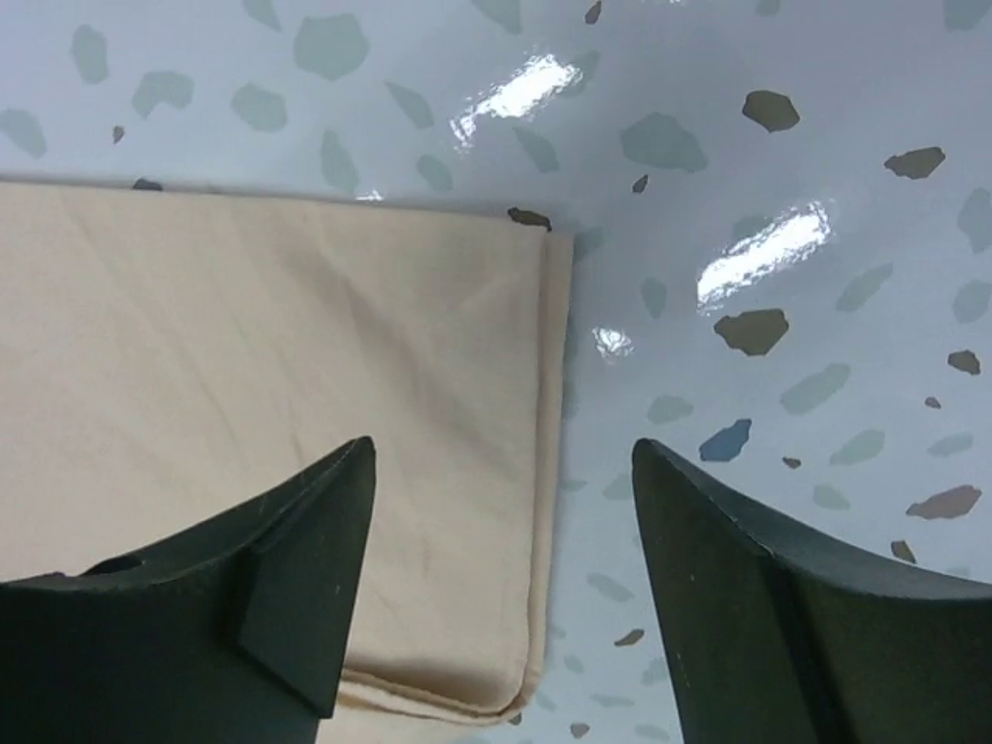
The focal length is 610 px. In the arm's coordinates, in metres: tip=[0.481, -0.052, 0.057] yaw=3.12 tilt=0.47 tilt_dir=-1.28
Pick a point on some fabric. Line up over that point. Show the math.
Fabric: at (197, 344)
Going straight down, the gripper lands at: (527, 377)
Gap right in the picture ≈ -0.111 m
Gap up in the picture ≈ 0.005 m
Picture right, in the arm's axes = (cos(yaw), sin(yaw)) = (cos(3.12), sin(3.12)) = (-1.000, 0.022)
Picture up, in the arm's axes = (-sin(yaw), cos(yaw)) = (-0.022, -1.000)
Move = gap right × picture right + gap up × picture up = -0.111 × (-1.000, 0.022) + 0.005 × (-0.022, -1.000) = (0.111, -0.007) m
Target = tip + move = (0.481, -0.052) + (0.111, -0.007) = (0.592, -0.059) m
Distance to move = √(0.111² + (-0.007)²) = 0.111 m
Lined up to begin with (within 0.02 m)? 0.111 ≥ 0.02, so no
